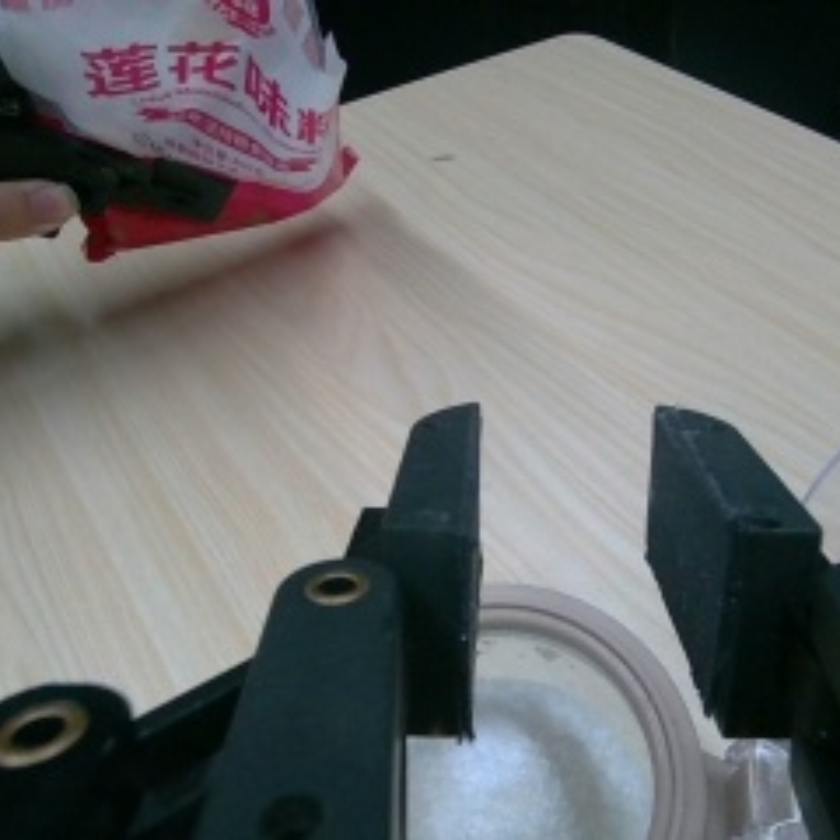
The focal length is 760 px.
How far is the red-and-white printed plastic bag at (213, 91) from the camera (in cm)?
31.4
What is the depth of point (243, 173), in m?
0.349
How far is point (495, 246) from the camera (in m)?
0.422
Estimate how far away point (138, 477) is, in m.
0.314
